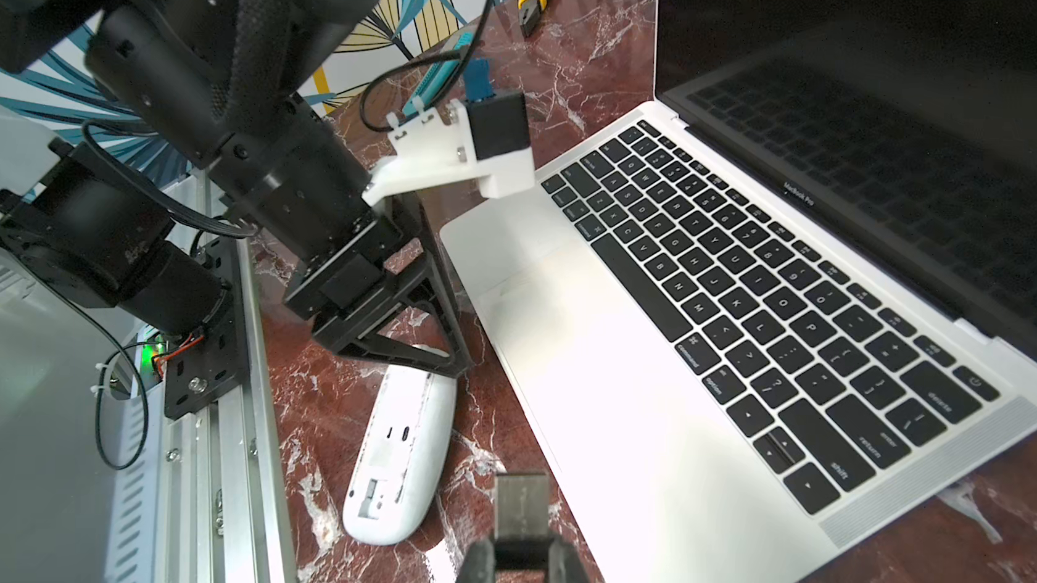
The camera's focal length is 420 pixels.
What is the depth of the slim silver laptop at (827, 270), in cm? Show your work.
Real size ~ 31.6 cm
Endpoints: (658, 4), (958, 477)
Size in pixels = sqrt((958 - 658)**2 + (477 - 4)**2) = 560 px
Depth = focal length * real size / size in pixels = 420 * 31.6 / 560 = 23.7 cm
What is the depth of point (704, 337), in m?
0.239
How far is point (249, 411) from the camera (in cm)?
32.4
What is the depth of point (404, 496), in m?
0.226
